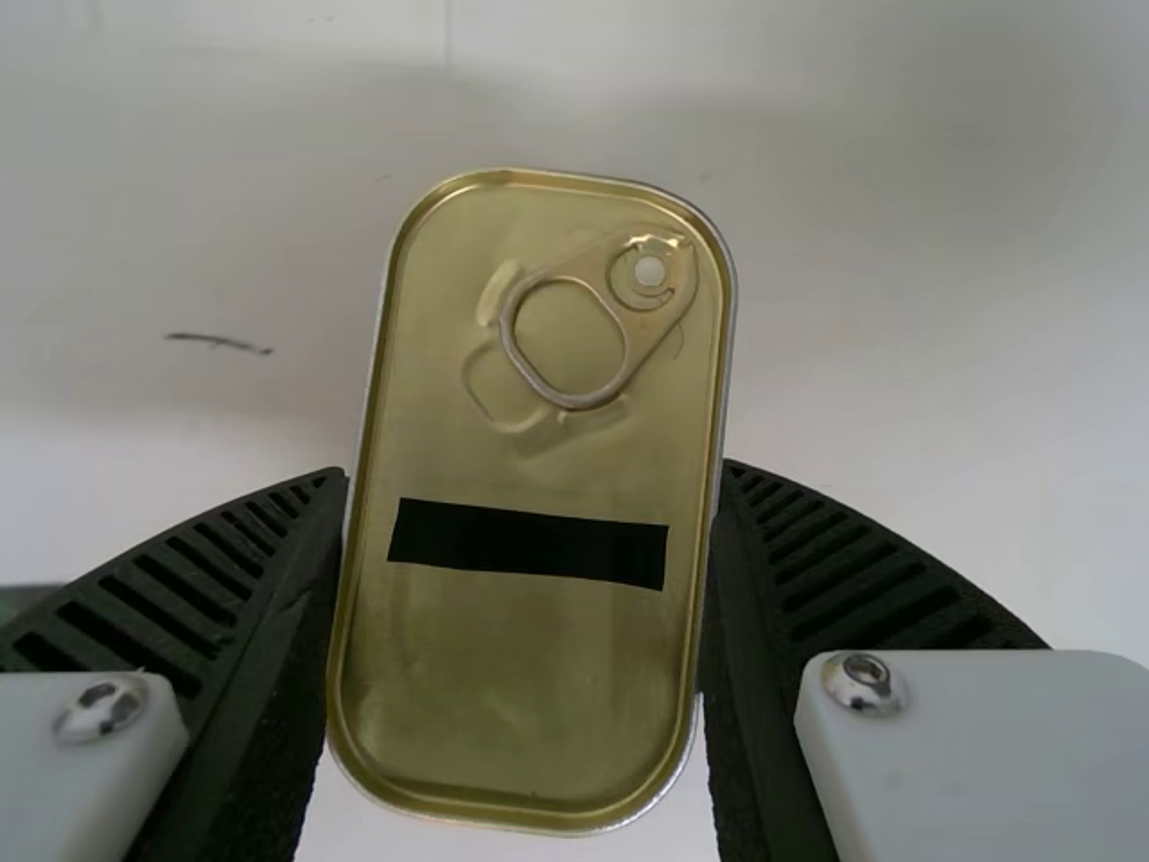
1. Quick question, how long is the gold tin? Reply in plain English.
It comes to about 105 millimeters.
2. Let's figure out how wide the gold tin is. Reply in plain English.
Best guess: 58 millimeters.
